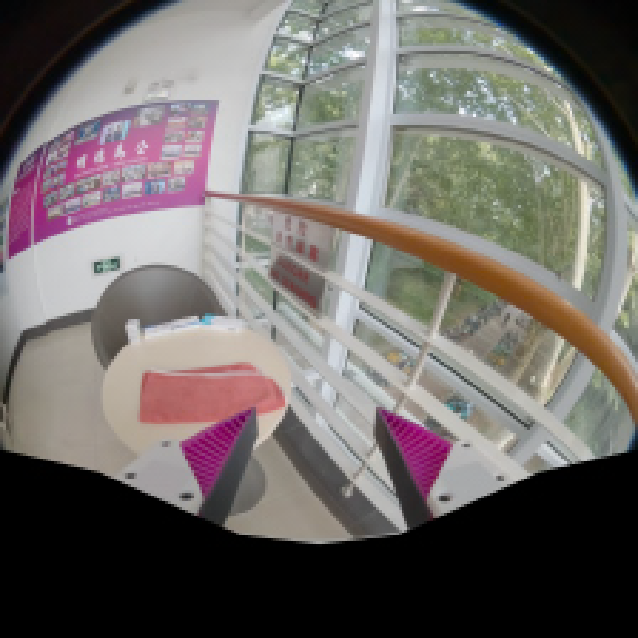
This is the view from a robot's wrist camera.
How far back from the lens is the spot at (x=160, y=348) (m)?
0.695 metres.
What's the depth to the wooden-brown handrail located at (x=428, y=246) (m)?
0.418 metres.
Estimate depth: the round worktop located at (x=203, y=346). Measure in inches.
29.7 inches.
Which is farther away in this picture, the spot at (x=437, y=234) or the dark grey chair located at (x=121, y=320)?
The spot at (x=437, y=234).
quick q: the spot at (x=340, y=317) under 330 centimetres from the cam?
Yes.
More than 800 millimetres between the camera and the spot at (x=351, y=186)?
Yes.
